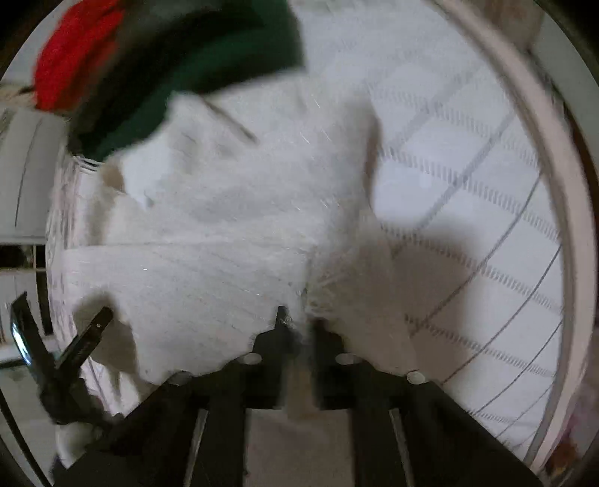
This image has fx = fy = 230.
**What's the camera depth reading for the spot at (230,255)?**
Approximately 16.8 cm

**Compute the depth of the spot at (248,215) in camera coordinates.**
Approximately 16.6 cm

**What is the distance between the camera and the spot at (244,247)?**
Approximately 16.6 cm

